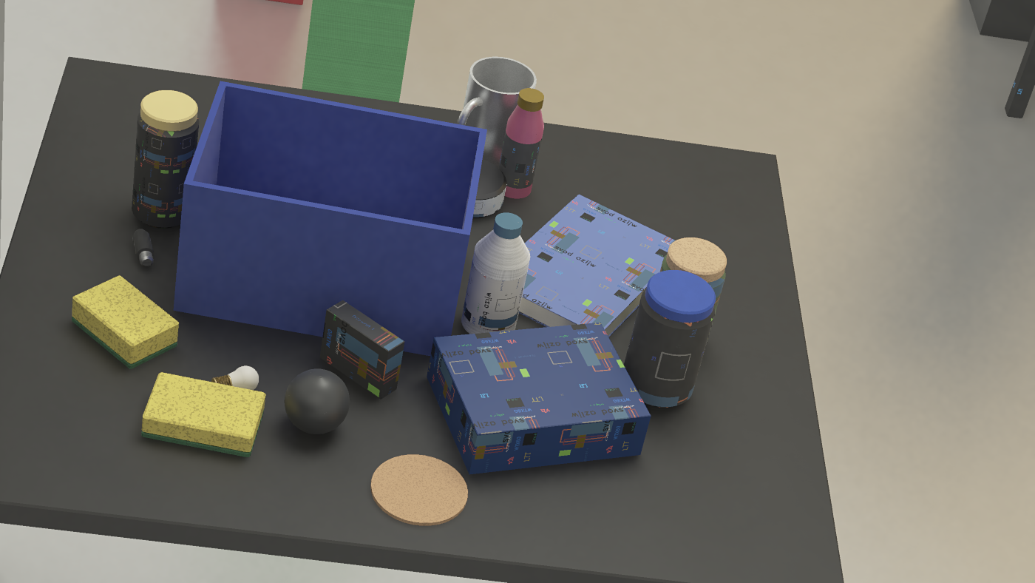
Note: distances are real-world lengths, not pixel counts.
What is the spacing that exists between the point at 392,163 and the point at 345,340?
0.254m

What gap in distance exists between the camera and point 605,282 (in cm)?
245.2

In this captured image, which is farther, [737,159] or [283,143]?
[737,159]

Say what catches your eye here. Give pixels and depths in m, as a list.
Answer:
- box (361, 349): 2.255 m
- ball (316, 401): 2.168 m

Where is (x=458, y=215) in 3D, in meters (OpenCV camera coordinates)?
(-0.067, -0.087, 2.459)

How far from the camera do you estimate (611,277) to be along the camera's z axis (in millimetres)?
2461

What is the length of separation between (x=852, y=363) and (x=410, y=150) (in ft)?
5.561

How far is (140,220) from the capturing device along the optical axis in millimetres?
2441

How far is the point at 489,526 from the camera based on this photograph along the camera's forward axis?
7.049 ft

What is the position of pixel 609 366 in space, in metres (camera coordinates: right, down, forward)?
(0.098, 0.080, 2.284)

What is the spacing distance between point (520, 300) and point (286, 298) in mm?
257

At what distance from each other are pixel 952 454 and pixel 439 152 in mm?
1653

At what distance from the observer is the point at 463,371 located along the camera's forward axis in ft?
7.345

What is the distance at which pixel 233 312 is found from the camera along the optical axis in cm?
232.4

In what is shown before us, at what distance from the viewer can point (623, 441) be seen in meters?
2.245

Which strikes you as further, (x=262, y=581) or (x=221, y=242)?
(x=262, y=581)

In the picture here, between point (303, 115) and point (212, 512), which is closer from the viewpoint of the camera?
point (212, 512)

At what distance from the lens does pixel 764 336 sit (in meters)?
2.463
